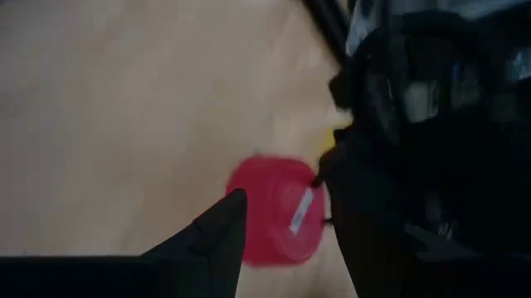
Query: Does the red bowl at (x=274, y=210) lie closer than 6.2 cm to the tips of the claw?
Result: No.
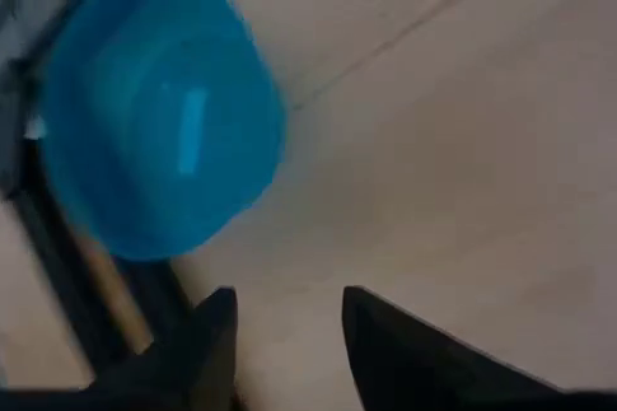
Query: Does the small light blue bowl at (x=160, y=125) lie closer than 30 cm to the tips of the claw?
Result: Yes.
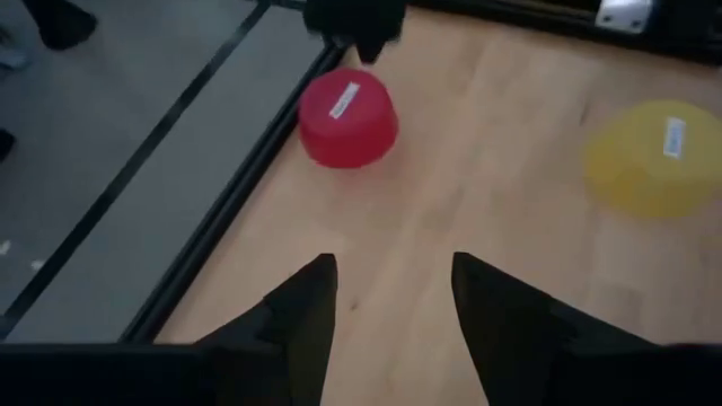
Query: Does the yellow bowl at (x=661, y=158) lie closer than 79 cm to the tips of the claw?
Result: Yes.
